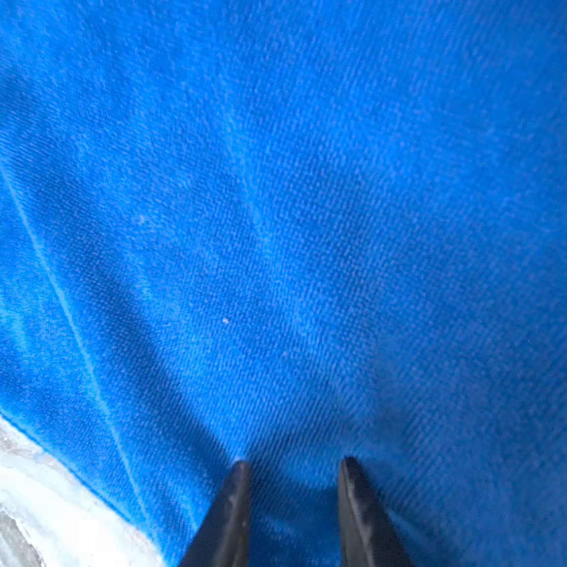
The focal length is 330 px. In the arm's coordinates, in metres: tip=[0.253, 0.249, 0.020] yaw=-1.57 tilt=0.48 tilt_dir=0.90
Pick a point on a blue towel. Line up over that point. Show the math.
Blue towel: at (412, 237)
Where the gripper would land: (291, 478)
Offset right in the image ≈ 0.028 m
Offset up in the image ≈ 0.064 m
Image right, in the arm's axes = (cos(yaw), sin(yaw)) = (cos(-1.57), sin(-1.57)) = (0.001, -1.000)
Image up, in the arm's axes = (-sin(yaw), cos(yaw)) = (1.000, 0.001)
Move = offset right · image right + offset up · image up = 0.028 · (0.001, -1.000) + 0.064 · (1.000, 0.001) = (0.064, -0.028) m
Target = tip + move = (0.253, 0.249) + (0.064, -0.028) = (0.317, 0.221) m
Distance to move = √(0.064² + (-0.028)²) = 0.070 m
Lined up before the move (within 0.02 m)? 0.070 ≥ 0.02, so no
